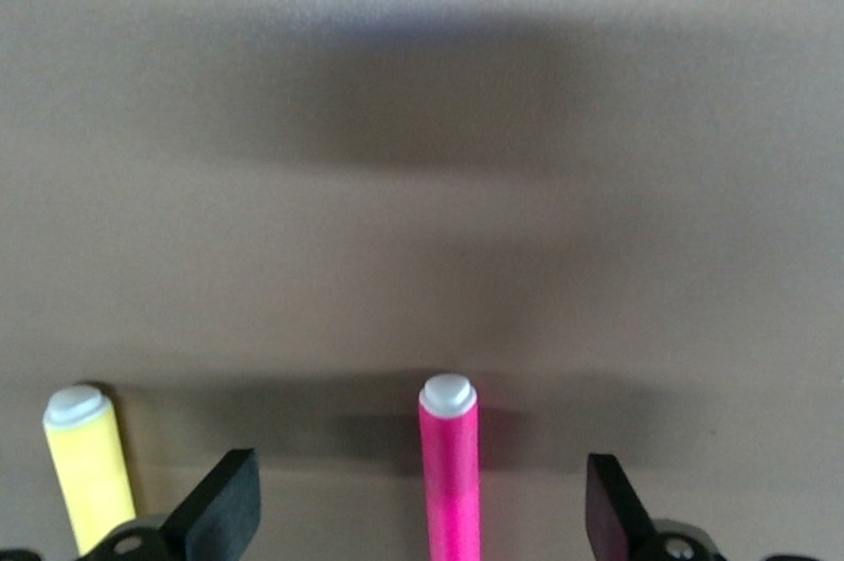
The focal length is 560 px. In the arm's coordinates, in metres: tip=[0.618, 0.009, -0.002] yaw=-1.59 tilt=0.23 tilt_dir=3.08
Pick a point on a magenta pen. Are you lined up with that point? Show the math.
Magenta pen: pixel (450, 396)
Spot straight below the gripper: (427, 465)
Offset right in the picture ≈ 0.006 m
Offset up in the picture ≈ 0.028 m
Picture right, in the arm's axes = (cos(yaw), sin(yaw)) = (cos(-1.59), sin(-1.59)) = (-0.019, -1.000)
Picture up, in the arm's axes = (-sin(yaw), cos(yaw)) = (1.000, -0.019)
Move = offset right × picture right + offset up × picture up = 0.006 × (-0.019, -1.000) + 0.028 × (1.000, -0.019) = (0.028, -0.007) m
Goal = tip + move = (0.618, 0.009) + (0.028, -0.007) = (0.646, 0.002) m
Length of the move = √(0.028² + (-0.007)²) = 0.029 m
Lined up (within 0.02 m)? 0.029 ≥ 0.02, so no
